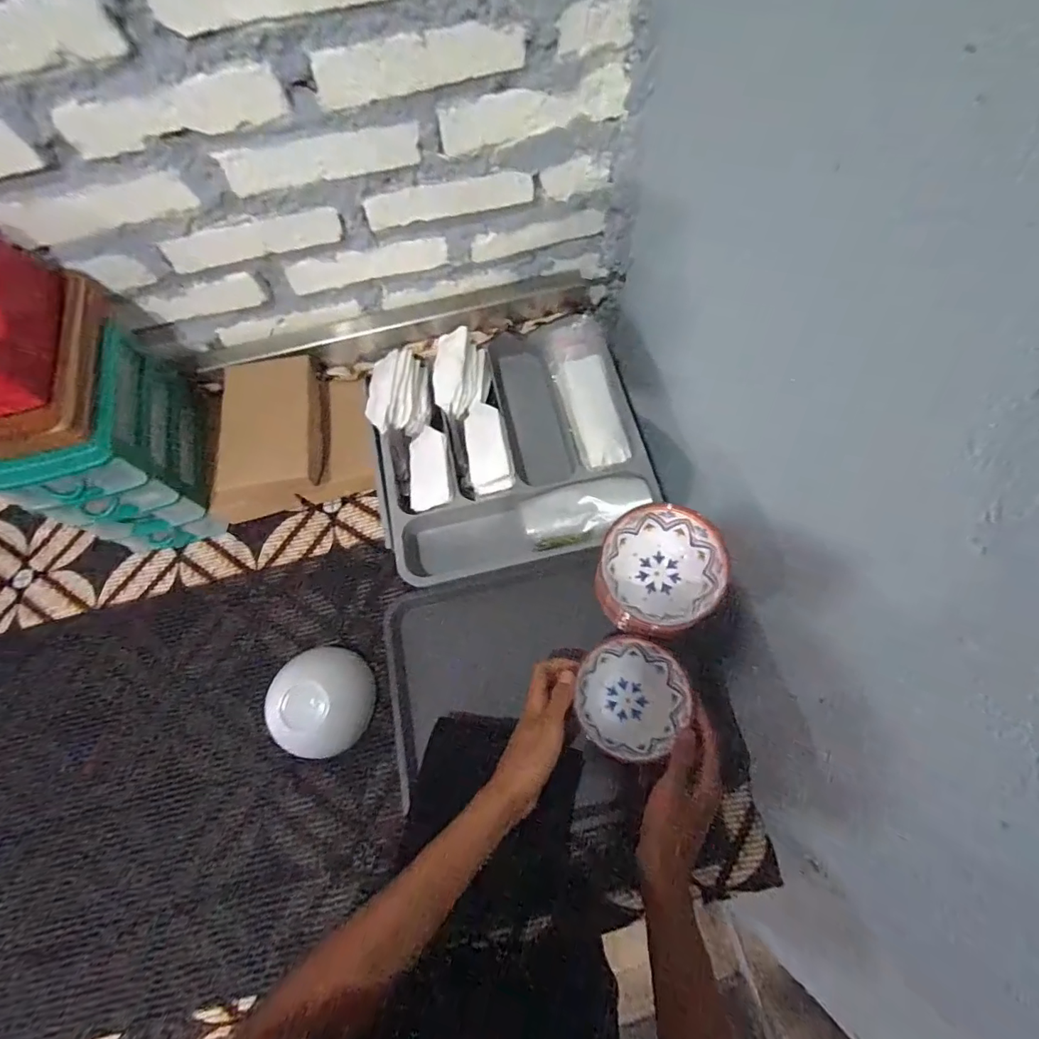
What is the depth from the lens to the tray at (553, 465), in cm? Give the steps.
Edge pixels: (379, 495), (638, 424)
True size parallel to the image plane ≈ 35.5 cm
Size in the image = √((638 − 379)² + (495 − 424)²) = 269 px
Focal length ≈ 510 px
Depth = focal length × true size ÷ size in the image = 510 × 35.5 ÷ 269 = 67.3 cm
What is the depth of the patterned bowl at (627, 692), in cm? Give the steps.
Edge pixels: (633, 636), (633, 763)
True size parallel to the image plane ≈ 13.3 cm
Size in the image = 763 − 636 = 127 px
Depth = focal length × true size ÷ size in the image = 510 × 13.3 ÷ 127 = 53.4 cm
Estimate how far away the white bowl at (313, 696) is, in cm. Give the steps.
Edge pixels: (319, 646), (319, 760)
True size parallel to the image plane ≈ 12.8 cm
Size in the image = 760 − 646 = 114 px
Depth = focal length × true size ÷ size in the image = 510 × 12.8 ÷ 114 = 57.3 cm
